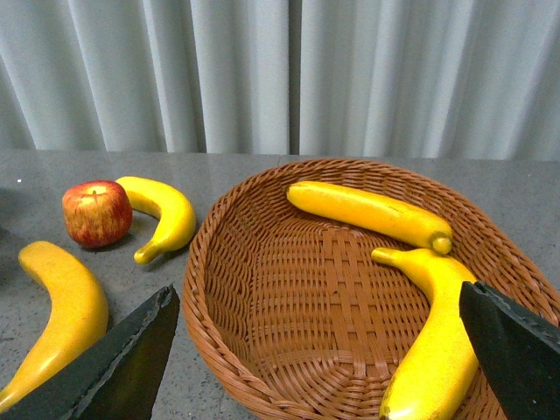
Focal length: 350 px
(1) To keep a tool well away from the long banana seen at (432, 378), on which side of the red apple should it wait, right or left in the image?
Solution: left
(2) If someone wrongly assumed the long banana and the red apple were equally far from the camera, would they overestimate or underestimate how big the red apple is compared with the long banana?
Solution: underestimate
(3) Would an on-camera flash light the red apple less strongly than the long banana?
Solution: yes
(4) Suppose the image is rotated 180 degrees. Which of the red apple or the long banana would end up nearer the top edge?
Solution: the long banana
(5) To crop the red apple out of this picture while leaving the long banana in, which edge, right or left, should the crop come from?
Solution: left
